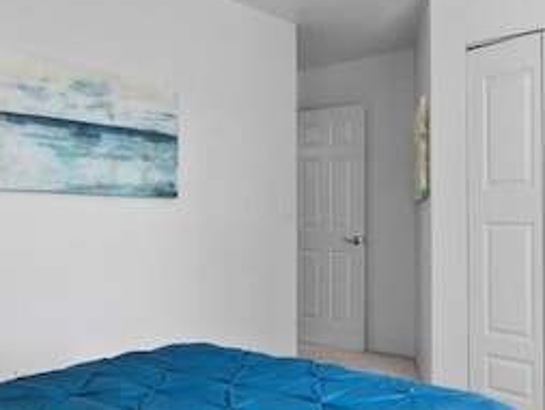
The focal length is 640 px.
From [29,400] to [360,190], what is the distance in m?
3.81

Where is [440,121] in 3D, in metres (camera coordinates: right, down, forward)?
(1.00, -0.49, 3.68)

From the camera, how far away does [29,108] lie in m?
3.19

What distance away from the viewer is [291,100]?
4.54 meters

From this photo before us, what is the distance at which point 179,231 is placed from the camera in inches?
151

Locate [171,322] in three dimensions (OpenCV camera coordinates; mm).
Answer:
(-552, 670, 3764)

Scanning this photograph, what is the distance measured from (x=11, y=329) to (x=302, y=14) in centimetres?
262

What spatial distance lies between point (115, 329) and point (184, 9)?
1860mm

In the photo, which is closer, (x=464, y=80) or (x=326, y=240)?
(x=464, y=80)

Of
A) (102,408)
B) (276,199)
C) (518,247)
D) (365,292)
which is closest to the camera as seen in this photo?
(102,408)

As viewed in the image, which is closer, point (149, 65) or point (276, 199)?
point (149, 65)

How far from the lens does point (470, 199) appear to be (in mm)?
3548

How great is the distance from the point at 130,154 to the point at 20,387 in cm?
186

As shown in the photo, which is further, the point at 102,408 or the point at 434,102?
the point at 434,102

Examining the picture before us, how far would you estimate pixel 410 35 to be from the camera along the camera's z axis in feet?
15.3

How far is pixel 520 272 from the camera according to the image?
3.30 m

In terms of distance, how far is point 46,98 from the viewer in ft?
10.7

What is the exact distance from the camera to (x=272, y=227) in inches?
172

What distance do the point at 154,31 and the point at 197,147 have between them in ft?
2.29

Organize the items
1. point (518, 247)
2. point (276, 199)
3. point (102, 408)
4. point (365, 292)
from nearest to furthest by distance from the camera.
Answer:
point (102, 408) → point (518, 247) → point (276, 199) → point (365, 292)

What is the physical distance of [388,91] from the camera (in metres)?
5.09

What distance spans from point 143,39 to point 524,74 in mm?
2094

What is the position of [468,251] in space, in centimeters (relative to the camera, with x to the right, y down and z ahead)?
(114, 27, 355)
